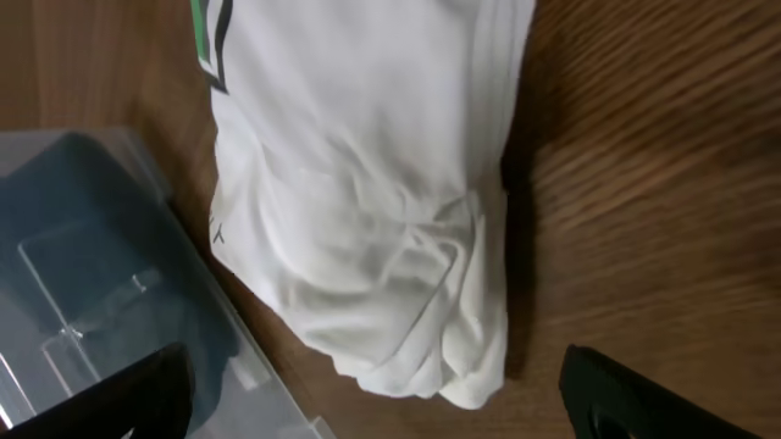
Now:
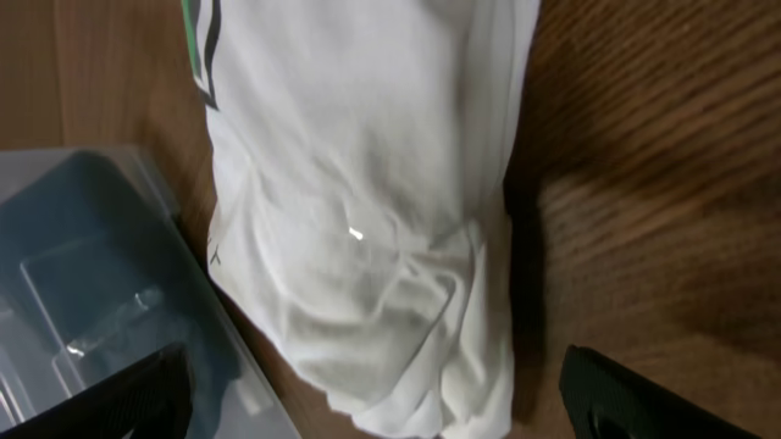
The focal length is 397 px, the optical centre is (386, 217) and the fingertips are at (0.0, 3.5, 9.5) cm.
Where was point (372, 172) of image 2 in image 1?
[383, 150]
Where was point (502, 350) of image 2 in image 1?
[497, 312]
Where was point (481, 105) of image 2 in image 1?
[484, 89]
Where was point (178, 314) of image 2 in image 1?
[176, 294]
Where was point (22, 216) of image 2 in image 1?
[17, 197]
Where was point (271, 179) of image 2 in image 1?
[280, 158]
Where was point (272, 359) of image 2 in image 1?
[270, 335]
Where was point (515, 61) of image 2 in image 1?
[515, 46]
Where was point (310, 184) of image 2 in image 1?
[321, 162]
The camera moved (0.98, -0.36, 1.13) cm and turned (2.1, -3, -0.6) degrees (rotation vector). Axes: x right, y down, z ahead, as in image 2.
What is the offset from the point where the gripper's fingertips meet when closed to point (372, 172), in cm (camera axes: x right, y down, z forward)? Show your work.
In image 1: (383, 150)
Lens distortion: small
Corrected for the turn = (383, 150) rotated by (-2.1, 3, 0.6) degrees = (404, 165)
Disparity in x = 404 - 372 = 32 px
Pixels from centre = 404 - 386 = 18 px
Depth = (focal length * move right - pixels from centre * move ahead) / disparity = (397 * 0.98 - 18 * 1.13) / 32 = (389.06 - 20.34) / 32 = 368.72 / 32 = 11.5 cm
Right of the camera = (x - centre x) * depth / focal length = (372 - 386) * 11.5 / 397 = -0.4 cm
Down from the camera = (y - centre y) * depth / focal length = (172 - 217) * 11.5 / 397 = -1.3 cm
Offset = (right, down, depth) - fingertips = (-0.4, -1.3, 11.5) - (0.0, 3.5, 9.5) = (-0.4, -4.8, 2.0) cm
Between the fingers? no
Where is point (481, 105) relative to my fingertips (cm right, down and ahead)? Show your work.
In image 1: (484, 89)
Lens distortion: small
Corrected for the turn = (484, 89) rotated by (-2.1, 3, 0.6) degrees = (506, 104)
Disparity in x = 506 - 481 = 25 px
Pixels from centre = 506 - 386 = 120 px
Depth = (focal length * move right - pixels from centre * move ahead) / disparity = (397 * 0.98 - 120 * 1.13) / 25 = (389.06 - 135.6) / 25 = 253.46 / 25 = 10.1 cm
Right of the camera = (x - centre x) * depth / focal length = (481 - 386) * 10.1 / 397 = 2.4 cm
Down from the camera = (y - centre y) * depth / focal length = (105 - 217) * 10.1 / 397 = -2.8 cm
Offset = (right, down, depth) - fingertips = (2.4, -2.8, 10.1) - (0.0, 3.5, 9.5) = (2.4, -6.3, 0.6) cm
Between the fingers? no
